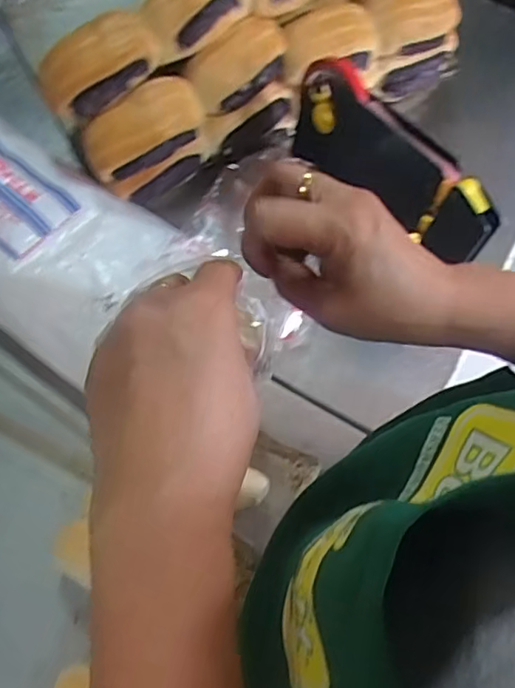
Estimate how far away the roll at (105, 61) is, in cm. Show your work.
Endpoints: (46, 101), (149, 26)
Actual span ≈ 11.0 cm
Apparent span = √((149 - 46)² + (101 - 26)²) = 127 px
Focal length ≈ 560 px
Distance from the camera = focal length × actual span / apparent span = 560 × 11.0 / 127 = 48.5 cm
